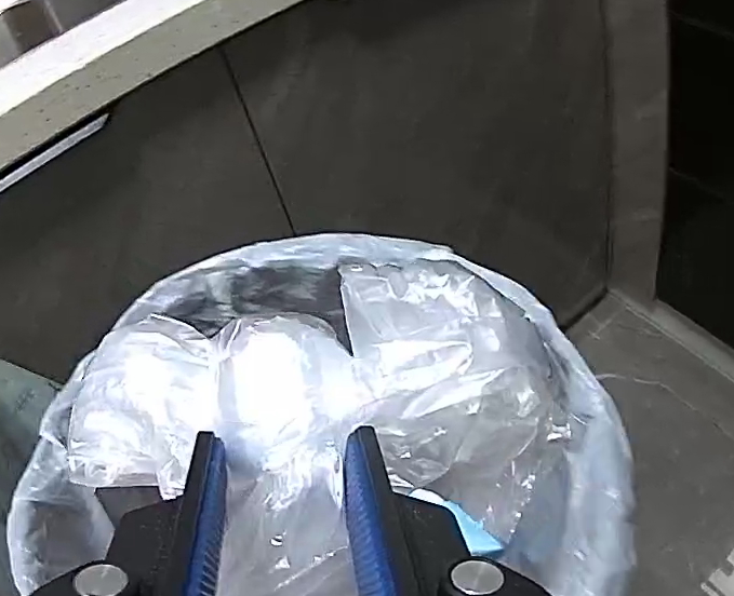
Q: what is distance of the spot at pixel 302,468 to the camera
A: 12 centimeters.
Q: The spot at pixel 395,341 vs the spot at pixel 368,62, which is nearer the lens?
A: It's the spot at pixel 395,341.
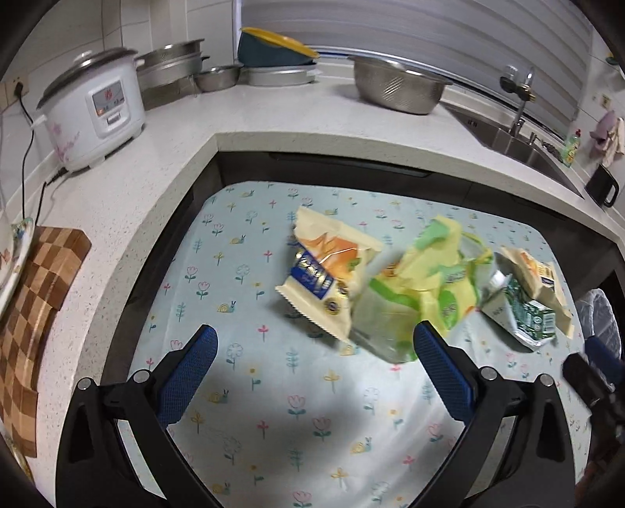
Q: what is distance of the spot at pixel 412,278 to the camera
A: 18 centimeters.
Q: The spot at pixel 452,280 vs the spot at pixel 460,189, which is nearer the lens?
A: It's the spot at pixel 452,280.
